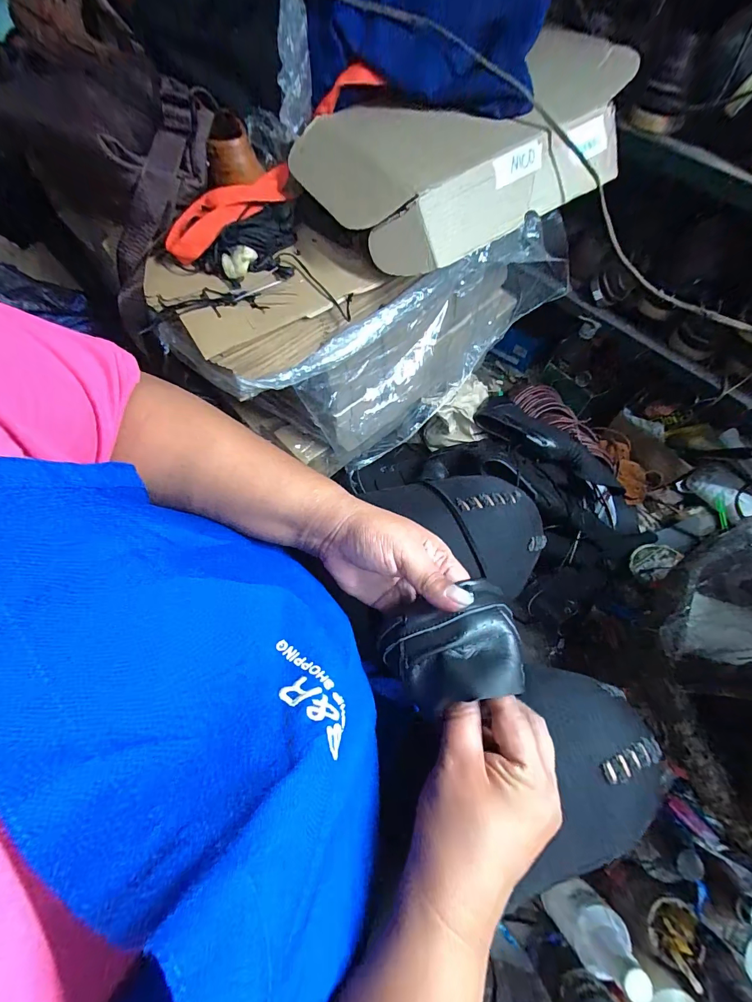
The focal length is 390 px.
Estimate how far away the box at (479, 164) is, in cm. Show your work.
Edge pixels: (302, 186), (638, 55)
Real size ≈ 41.6 cm
Apparent size = √((638 - 302)² + (186 - 55)²) = 361 px
Distance from the camera = focal length × real size / apparent size = 390 × 41.6 / 361 = 44.9 cm
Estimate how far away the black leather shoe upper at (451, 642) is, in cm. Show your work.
Edge pixels: (387, 671), (517, 630)
Real size ≈ 9.1 cm
Apparent size = √((517 - 387)² + (671 - 630)²) = 136 px
Distance from the camera = focal length × real size / apparent size = 390 × 9.1 / 136 = 26.1 cm
